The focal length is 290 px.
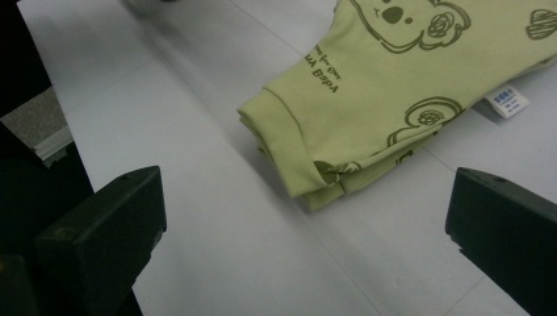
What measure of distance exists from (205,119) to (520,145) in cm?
21.9

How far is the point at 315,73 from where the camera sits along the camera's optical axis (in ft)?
0.618

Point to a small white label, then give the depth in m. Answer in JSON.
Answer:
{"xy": [507, 102], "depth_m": 0.184}

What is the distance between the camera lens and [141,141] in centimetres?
23.2

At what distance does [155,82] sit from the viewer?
26.3cm

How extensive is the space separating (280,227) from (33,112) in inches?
62.26

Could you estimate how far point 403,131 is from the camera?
0.164 metres

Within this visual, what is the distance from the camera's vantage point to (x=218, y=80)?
25.0 centimetres

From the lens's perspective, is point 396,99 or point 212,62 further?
point 212,62

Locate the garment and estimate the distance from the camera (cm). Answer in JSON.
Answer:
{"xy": [407, 73], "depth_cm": 18.8}

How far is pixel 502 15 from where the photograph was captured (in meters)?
0.190

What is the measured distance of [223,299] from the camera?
0.540 ft

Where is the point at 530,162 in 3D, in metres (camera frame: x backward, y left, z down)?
(-0.171, -0.152, 0.003)

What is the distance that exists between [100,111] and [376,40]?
0.240 meters

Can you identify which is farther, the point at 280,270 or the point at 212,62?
the point at 212,62

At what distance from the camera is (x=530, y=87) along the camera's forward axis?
0.637ft

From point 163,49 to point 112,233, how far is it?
26.3cm

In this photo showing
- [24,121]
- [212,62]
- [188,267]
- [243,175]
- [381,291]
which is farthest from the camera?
[24,121]

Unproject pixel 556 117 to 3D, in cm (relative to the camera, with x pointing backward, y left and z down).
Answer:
(-18.1, -17.8, -2.5)
